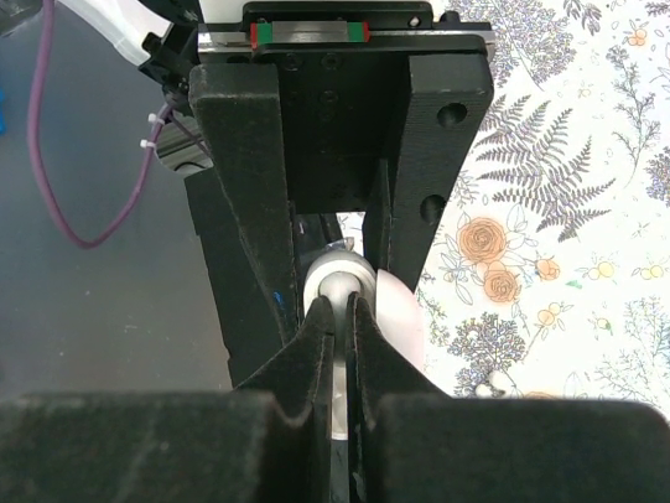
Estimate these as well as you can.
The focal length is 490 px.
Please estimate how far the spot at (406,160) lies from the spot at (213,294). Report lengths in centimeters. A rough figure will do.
I get 36 cm.
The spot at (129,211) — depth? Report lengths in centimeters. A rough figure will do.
Roughly 51 cm from the viewpoint.
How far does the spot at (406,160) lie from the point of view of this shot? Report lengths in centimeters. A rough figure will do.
It's about 14 cm away.
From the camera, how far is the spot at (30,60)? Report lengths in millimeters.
Its depth is about 589 mm.
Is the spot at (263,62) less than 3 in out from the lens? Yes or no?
no
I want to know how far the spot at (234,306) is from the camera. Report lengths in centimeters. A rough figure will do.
Close to 45 cm.
